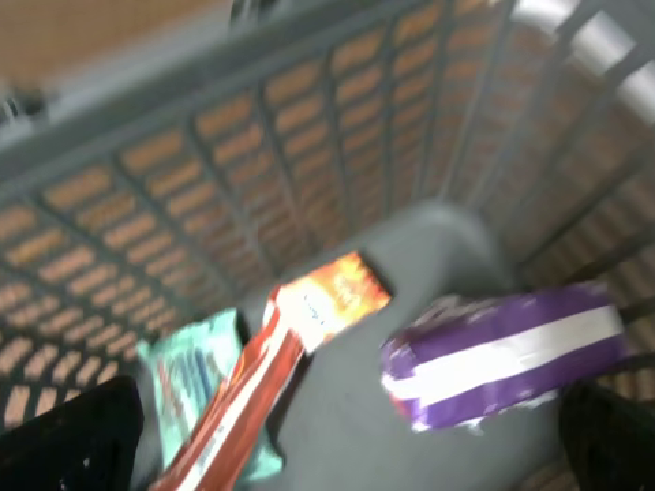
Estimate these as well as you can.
- If I slice the image with a vertical cut through the gripper, which piece, right or left, would contain the pale green pouch at (x=191, y=359)?
- Left
- Of the two sideways gaps around the grey plastic basket at (x=107, y=218), is the gap to the left border the larger one?
- No
- Would the grey plastic basket at (x=107, y=218) have to move rightward in the picture to reach its centre?
- Yes
- If the pale green pouch at (x=191, y=359) slid a bit leftward in the camera's view, would the room between it and the gripper become smaller or larger?
- Larger
